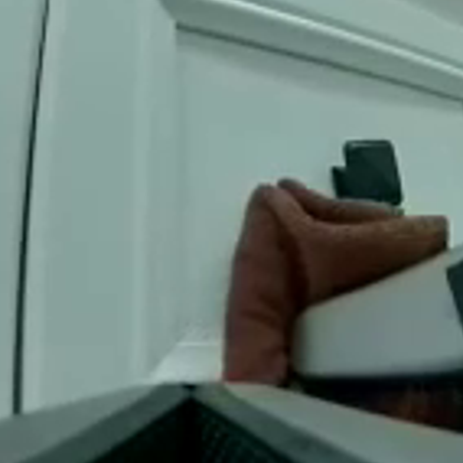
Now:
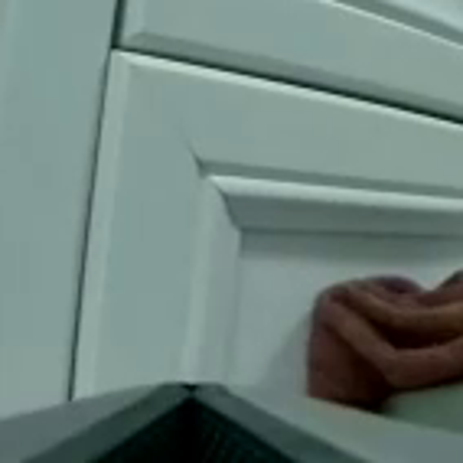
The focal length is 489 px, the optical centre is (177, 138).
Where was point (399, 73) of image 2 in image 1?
hidden
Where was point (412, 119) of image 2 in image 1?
out of view
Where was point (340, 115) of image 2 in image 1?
out of view
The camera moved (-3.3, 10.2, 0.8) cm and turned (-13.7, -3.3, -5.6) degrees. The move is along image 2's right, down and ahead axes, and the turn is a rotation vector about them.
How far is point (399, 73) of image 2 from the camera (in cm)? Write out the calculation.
Same point in image 1: hidden, so can't triangulate
Depth ≈ 18.7 cm
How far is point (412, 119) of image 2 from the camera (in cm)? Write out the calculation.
Same point in image 1: out of view, so can't triangulate
Depth ≈ 18.9 cm
